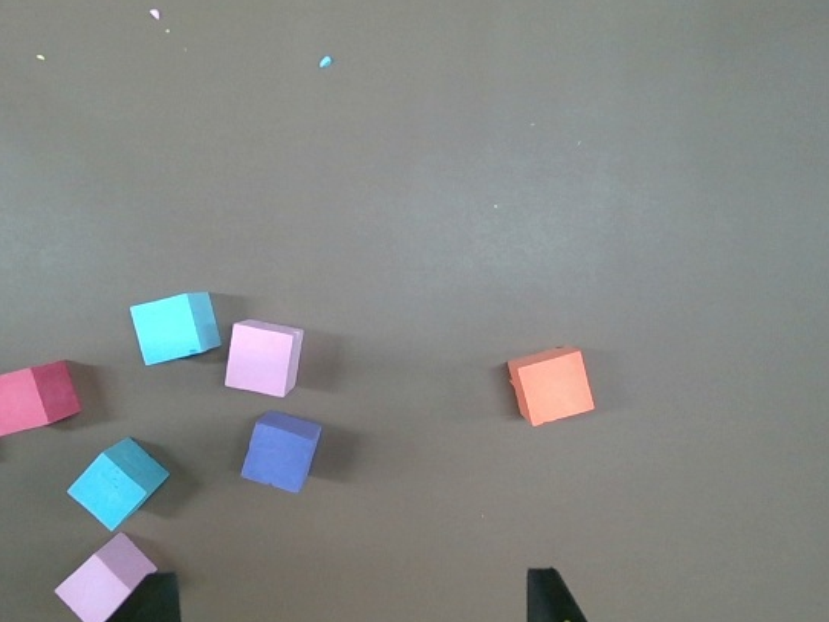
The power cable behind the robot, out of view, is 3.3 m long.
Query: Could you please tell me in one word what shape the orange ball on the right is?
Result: Cube
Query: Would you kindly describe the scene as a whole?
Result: Several painted blocks lie on a plain grey-brown surface, with blue, pink and purple ones grouped towards the left and a single orange one off to the right. A few tiny coloured flecks are scattered near the top, and two dark gripper tips show at the bottom edge.
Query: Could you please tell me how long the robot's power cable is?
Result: The power cable is 3.3 m long.
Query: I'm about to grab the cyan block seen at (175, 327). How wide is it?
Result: approximately 7.8 cm
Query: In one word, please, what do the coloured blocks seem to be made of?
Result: Wood
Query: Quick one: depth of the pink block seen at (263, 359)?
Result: approximately 56.8 cm
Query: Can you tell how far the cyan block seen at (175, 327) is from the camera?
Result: approximately 56.7 cm
